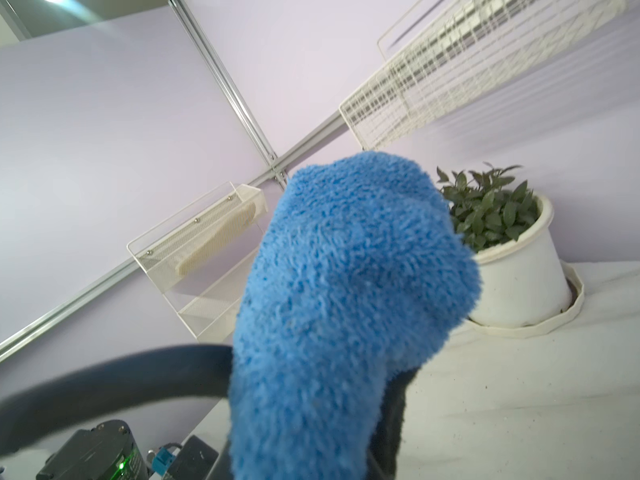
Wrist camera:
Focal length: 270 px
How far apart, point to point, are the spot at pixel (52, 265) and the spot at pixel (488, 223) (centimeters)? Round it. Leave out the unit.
83
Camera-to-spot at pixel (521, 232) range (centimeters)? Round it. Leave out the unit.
36
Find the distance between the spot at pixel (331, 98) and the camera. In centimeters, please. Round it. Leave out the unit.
60
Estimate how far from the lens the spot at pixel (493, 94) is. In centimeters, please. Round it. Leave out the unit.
43
